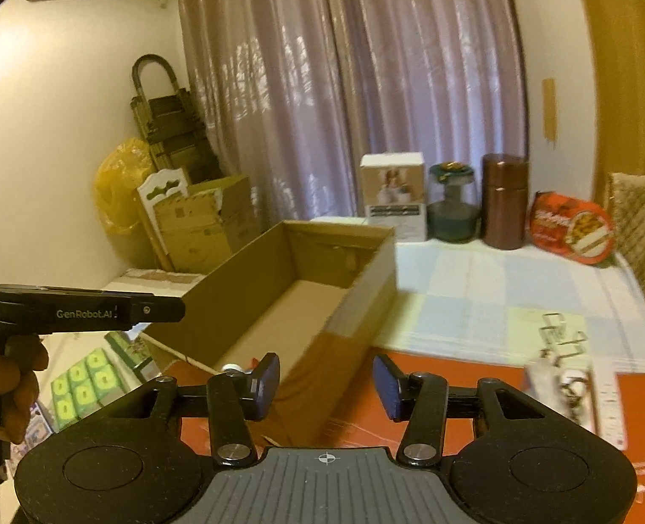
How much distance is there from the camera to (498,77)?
112.9 cm

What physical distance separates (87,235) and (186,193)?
0.58 meters

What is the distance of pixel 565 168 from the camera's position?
72.5 cm

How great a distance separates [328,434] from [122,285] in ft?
4.90

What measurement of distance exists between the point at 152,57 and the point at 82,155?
81.7 cm

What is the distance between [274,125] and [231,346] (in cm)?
150.7

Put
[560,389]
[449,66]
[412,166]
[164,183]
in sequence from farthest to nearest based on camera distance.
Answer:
1. [164,183]
2. [449,66]
3. [412,166]
4. [560,389]

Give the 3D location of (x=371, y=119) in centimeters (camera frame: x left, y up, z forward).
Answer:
(-23.6, 70.9, 145.1)

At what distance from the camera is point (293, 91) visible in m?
1.54

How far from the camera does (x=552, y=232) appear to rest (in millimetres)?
554

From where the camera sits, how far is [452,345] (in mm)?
418

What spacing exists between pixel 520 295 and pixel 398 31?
1.37m

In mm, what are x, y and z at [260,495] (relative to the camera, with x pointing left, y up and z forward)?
(11, -40, 43)

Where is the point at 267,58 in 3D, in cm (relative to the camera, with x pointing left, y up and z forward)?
(30.3, 113.1, 147.7)

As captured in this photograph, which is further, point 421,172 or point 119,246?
point 119,246

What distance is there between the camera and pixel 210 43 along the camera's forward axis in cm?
153.6

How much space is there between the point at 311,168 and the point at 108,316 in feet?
5.62

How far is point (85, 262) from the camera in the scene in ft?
4.30

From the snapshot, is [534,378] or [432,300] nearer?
[534,378]

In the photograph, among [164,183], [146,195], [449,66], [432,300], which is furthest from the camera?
[164,183]

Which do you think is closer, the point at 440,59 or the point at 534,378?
the point at 534,378

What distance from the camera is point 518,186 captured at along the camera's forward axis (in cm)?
55.0

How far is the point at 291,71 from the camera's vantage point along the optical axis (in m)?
1.48
